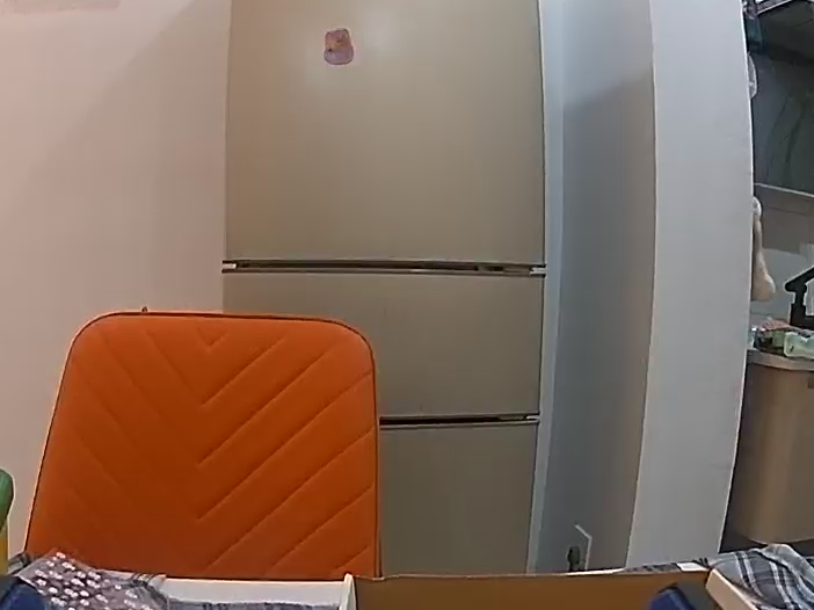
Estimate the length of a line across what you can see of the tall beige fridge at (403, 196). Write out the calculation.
Physical span ≈ 50.1 cm
Opposite edges: (226, 196), (543, 196)
Span in the image = 543 - 226 = 317 px
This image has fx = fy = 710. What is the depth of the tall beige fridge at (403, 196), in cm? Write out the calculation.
Depth = focal length · physical span / span in the image = 710 · 50.1 / 317 = 112.2 cm
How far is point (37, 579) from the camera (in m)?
0.388
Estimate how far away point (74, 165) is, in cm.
149.0
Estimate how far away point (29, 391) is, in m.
1.561
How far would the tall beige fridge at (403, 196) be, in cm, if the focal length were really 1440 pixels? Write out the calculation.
Depth = focal length · physical span / span in the image = 1440 · 50.1 / 317 = 227.6 cm
